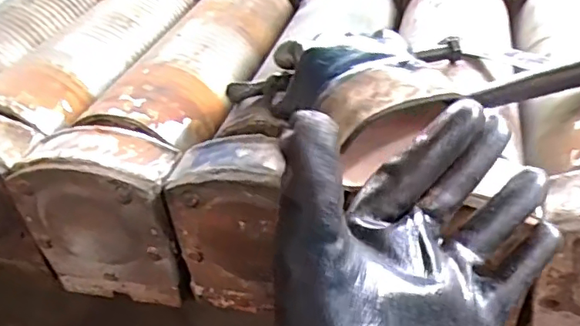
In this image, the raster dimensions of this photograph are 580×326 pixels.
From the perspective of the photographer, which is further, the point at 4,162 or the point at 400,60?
the point at 4,162

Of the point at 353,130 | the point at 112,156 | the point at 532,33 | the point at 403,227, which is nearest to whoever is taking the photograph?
the point at 403,227

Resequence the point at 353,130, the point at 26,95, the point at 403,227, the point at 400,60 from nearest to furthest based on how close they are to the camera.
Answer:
the point at 403,227 → the point at 353,130 → the point at 400,60 → the point at 26,95

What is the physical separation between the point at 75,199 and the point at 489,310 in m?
0.40

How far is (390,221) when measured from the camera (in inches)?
12.85

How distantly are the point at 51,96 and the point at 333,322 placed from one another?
541 millimetres

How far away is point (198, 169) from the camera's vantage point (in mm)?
532

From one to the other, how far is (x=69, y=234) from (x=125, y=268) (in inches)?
2.59

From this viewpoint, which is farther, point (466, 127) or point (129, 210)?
point (129, 210)

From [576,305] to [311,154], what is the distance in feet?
1.13

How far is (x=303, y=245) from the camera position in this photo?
27.4 centimetres

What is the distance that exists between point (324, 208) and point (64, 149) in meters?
0.38

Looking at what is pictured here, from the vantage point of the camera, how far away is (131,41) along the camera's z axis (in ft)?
2.75

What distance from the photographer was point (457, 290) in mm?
309

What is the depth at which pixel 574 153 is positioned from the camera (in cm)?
52.0

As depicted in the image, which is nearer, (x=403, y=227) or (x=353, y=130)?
(x=403, y=227)

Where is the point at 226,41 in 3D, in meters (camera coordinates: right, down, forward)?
(-0.083, -0.159, 0.770)

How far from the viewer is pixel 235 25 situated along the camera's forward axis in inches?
31.49

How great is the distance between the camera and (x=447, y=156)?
1.084 ft

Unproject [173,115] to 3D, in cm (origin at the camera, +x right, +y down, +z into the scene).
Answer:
(-12.4, -5.0, 63.3)

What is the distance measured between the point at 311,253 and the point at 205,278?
358 millimetres

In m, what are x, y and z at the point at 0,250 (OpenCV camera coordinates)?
(-0.321, 0.097, 0.662)

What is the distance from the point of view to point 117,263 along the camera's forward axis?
1.981 ft
